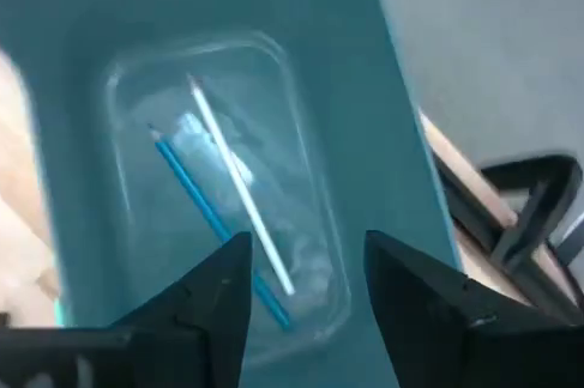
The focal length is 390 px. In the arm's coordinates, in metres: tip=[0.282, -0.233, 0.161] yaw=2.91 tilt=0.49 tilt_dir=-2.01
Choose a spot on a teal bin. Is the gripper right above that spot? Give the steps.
Teal bin: at (367, 116)
Spot straight below the gripper: (258, 233)
Gap right in the image ≈ 0.054 m
Gap up in the image ≈ 0.066 m
Image right, in the arm's axes = (cos(yaw), sin(yaw)) = (cos(2.91), sin(2.91)) = (-0.973, 0.230)
Image up, in the arm's axes = (-sin(yaw), cos(yaw)) = (-0.230, -0.973)
Move = gap right * image right + gap up * image up = 0.054 * (-0.973, 0.230) + 0.066 * (-0.230, -0.973) = (-0.068, -0.052) m
New position = tip + move = (0.282, -0.233) + (-0.068, -0.052) = (0.214, -0.285) m
Distance to move = sqrt((-0.068)^2 + (-0.052)^2) = 0.086 m
Lined up (within 0.02 m)? 0.086 >= 0.02, so no
